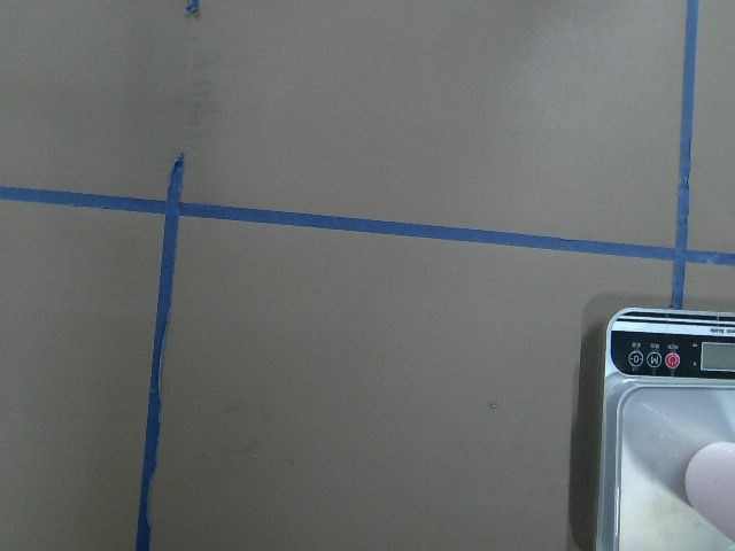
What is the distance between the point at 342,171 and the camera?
41.1cm

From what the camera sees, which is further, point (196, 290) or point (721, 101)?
point (721, 101)

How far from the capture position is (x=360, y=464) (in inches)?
16.12

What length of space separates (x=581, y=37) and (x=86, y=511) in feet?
1.730

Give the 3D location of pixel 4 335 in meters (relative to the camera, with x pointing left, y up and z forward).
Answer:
(0.267, -0.042, 0.390)

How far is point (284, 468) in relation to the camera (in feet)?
1.328

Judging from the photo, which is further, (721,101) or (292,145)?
(721,101)

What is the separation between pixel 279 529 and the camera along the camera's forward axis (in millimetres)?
404

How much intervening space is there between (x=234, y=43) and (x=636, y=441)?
1.390ft

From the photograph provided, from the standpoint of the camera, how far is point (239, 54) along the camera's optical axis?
40.6 centimetres

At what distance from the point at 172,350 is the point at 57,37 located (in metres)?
0.249

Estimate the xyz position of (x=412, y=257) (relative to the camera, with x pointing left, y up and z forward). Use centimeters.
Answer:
(-3.5, 1.6, 41.5)

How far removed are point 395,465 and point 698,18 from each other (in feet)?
1.430

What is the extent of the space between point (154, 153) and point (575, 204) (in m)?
0.328

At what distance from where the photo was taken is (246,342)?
1.324ft

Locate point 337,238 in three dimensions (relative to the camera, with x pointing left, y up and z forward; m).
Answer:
(0.024, 0.031, 0.410)

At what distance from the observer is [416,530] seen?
0.412 meters

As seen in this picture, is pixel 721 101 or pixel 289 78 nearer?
pixel 289 78

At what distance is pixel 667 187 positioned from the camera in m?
0.431

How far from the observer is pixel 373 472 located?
41.0 cm

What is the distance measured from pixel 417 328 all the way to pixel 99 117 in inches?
11.31
